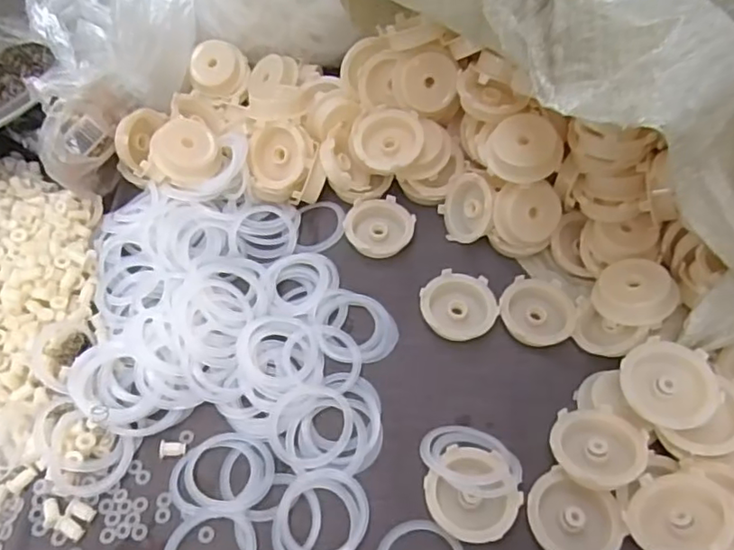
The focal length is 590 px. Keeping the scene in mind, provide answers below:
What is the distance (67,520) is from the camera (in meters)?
0.35

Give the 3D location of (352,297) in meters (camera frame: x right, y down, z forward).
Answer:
(-0.011, 0.016, 0.432)

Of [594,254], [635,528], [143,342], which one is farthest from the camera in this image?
[594,254]

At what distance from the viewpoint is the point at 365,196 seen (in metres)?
0.48

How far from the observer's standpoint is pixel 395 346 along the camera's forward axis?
421 mm

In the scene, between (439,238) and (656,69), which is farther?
(439,238)

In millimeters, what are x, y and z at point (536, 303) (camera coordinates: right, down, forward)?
(125, 21, 436)

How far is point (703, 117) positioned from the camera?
0.25m

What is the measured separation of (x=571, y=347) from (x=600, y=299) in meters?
0.04

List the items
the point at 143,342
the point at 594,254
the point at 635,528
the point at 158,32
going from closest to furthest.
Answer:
the point at 635,528
the point at 143,342
the point at 594,254
the point at 158,32

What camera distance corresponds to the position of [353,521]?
0.35 meters

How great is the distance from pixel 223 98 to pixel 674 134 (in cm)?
40.6

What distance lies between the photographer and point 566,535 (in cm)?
34.9

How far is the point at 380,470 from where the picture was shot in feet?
1.21

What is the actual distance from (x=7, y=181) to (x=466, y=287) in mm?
387

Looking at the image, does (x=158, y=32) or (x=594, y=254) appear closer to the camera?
(x=594, y=254)

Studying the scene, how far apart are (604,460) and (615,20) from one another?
0.25 m

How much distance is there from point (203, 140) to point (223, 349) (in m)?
0.17

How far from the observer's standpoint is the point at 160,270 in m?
0.44

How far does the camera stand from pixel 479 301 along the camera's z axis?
431 millimetres

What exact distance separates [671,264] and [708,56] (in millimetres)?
200

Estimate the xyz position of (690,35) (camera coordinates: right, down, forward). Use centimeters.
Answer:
(14.6, -10.8, 26.6)

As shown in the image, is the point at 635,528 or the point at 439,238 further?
the point at 439,238
